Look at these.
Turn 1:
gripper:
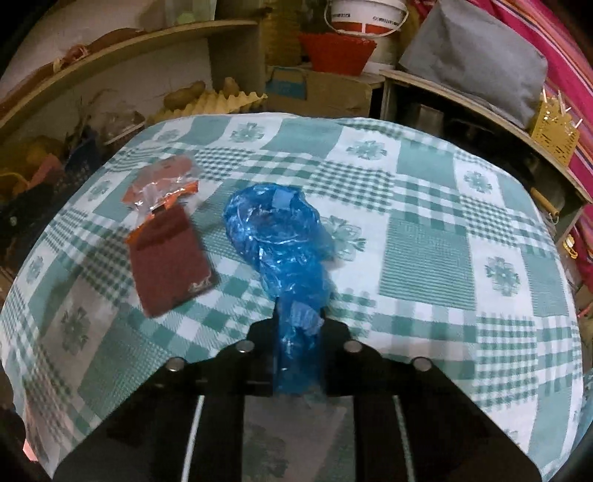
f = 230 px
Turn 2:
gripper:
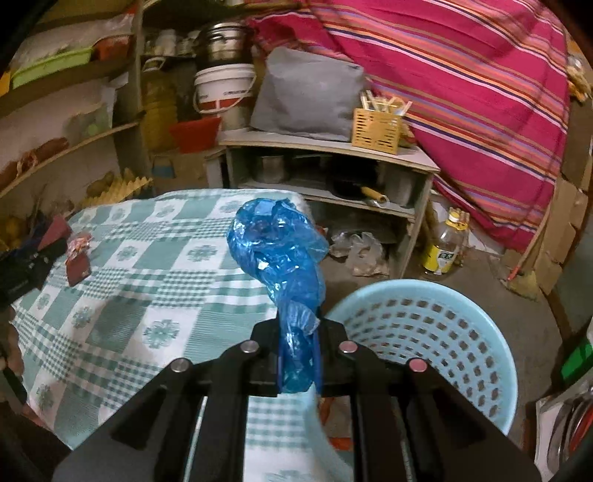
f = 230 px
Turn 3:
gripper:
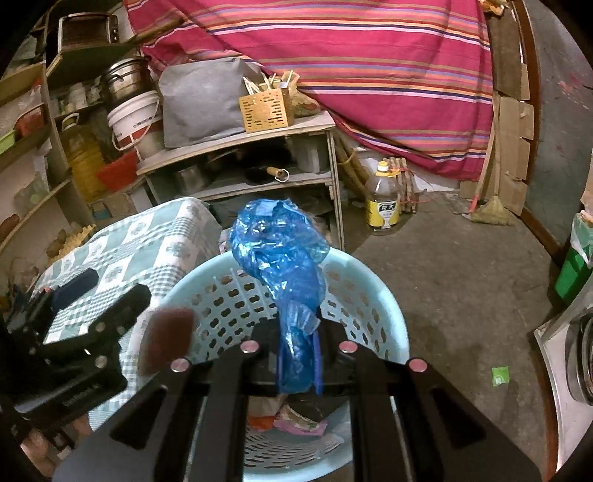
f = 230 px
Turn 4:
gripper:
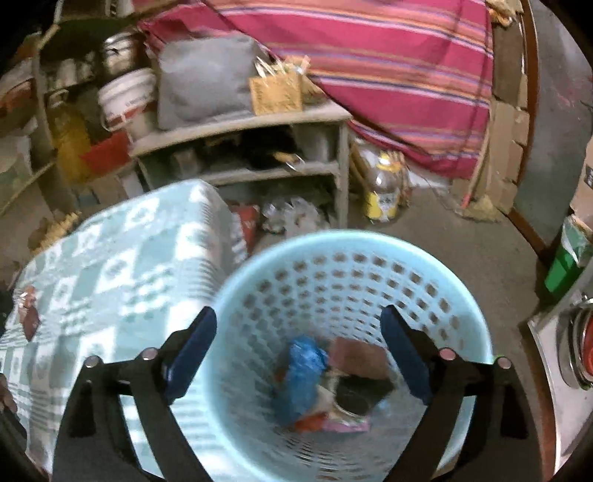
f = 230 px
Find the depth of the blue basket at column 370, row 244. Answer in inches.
10
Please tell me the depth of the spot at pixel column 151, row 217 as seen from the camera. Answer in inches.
14
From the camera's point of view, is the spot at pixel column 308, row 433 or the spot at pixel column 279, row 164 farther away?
spot at pixel column 279, row 164
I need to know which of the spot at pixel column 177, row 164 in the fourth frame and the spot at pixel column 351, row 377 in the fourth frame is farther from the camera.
spot at pixel column 177, row 164 in the fourth frame
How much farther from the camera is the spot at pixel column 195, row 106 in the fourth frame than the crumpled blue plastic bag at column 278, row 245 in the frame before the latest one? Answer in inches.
21
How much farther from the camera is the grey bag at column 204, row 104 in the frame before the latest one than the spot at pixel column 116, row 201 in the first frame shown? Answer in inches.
18
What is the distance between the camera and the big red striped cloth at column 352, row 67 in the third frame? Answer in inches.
29
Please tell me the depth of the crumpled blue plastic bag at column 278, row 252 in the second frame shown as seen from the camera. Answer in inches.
5
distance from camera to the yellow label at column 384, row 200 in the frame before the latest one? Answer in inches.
37
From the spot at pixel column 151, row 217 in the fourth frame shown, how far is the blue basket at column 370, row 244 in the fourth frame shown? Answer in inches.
15
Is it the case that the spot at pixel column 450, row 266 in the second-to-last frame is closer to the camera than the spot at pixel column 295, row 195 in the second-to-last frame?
Yep
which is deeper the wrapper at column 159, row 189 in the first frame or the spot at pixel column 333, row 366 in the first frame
wrapper at column 159, row 189 in the first frame
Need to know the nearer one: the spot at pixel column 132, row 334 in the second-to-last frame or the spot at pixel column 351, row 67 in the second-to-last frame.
spot at pixel column 132, row 334 in the second-to-last frame
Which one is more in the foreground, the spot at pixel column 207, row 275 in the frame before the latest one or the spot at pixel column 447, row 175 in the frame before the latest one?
spot at pixel column 207, row 275 in the frame before the latest one
